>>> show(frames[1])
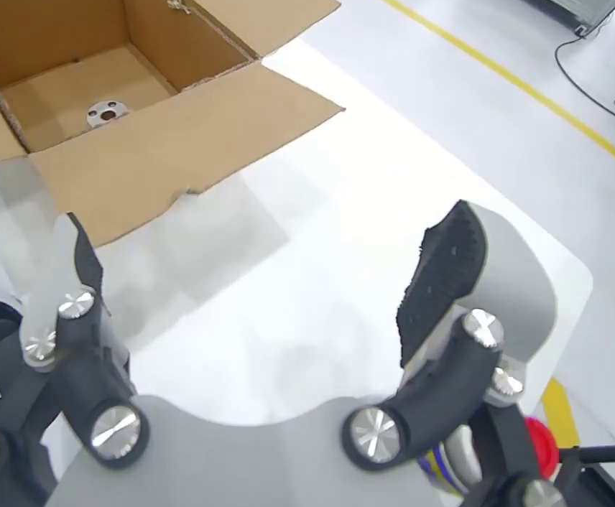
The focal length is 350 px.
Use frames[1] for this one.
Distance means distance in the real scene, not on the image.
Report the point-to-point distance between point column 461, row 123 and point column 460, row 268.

roughly 184.9 cm

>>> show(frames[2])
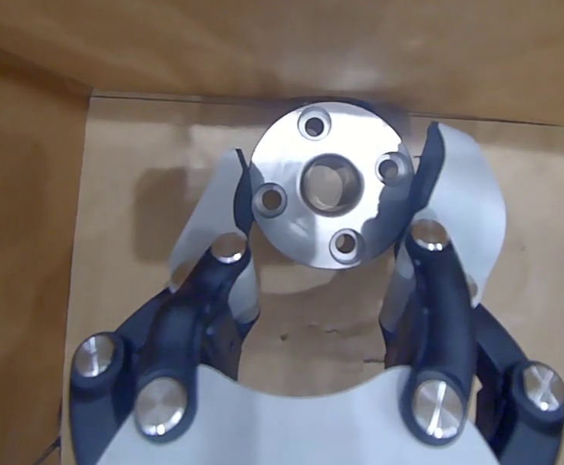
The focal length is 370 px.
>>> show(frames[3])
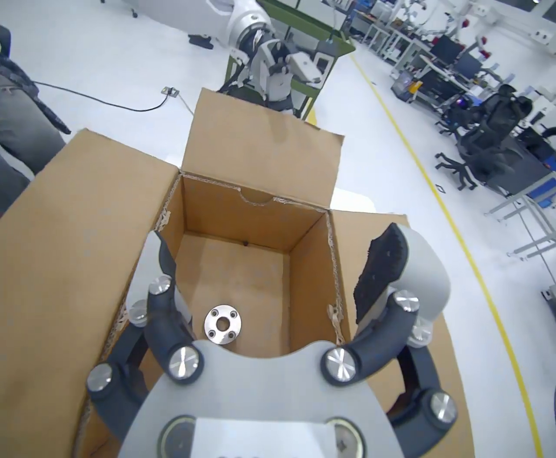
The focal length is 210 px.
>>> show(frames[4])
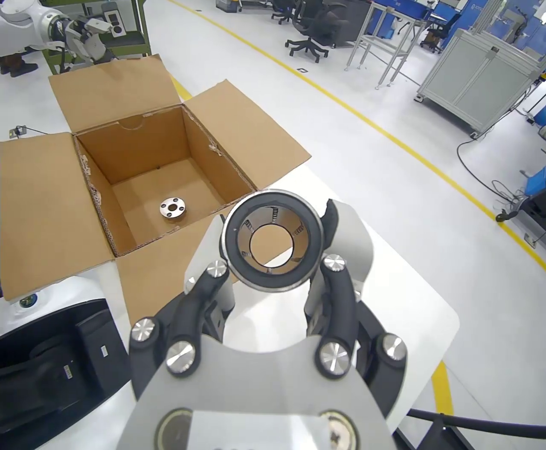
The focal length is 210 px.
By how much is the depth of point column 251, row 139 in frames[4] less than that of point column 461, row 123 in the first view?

129.3 cm

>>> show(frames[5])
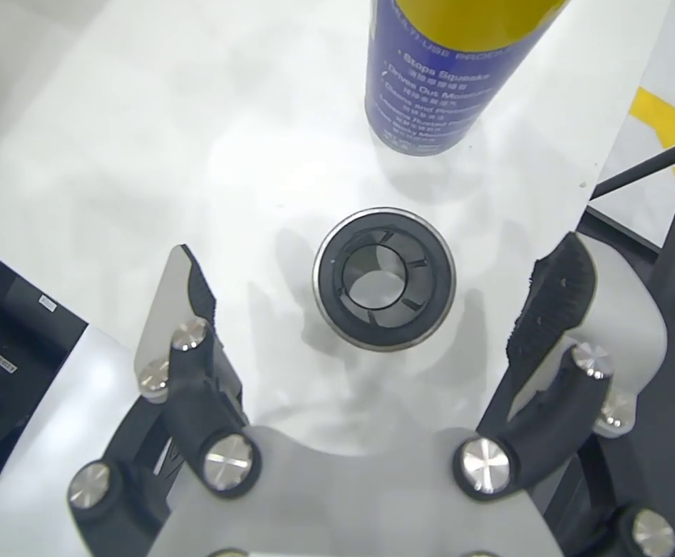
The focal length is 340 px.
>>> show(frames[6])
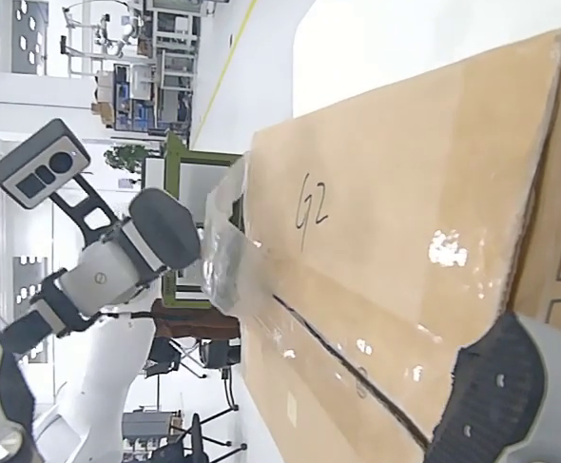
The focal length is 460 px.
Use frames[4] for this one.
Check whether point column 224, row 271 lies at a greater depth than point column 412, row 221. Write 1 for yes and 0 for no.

0

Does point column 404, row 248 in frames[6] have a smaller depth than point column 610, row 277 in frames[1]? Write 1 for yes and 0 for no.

1

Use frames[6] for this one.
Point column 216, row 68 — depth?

roughly 516.4 cm

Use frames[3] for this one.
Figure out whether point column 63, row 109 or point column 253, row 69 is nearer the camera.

point column 253, row 69

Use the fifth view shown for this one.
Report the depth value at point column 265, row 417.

roughly 19.6 cm

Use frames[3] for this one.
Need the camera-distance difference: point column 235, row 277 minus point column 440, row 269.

roughly 30.7 cm

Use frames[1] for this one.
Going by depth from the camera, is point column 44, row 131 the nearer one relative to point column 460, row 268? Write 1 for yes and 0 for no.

0

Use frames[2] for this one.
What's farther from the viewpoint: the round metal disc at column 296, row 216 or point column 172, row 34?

the round metal disc at column 296, row 216

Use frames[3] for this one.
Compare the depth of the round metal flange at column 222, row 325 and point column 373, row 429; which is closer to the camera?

point column 373, row 429

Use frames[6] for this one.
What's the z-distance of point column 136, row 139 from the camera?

roughly 618.7 cm

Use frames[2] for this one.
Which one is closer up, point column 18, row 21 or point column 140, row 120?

point column 18, row 21

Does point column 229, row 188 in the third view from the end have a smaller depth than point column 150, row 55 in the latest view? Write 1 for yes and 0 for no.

1

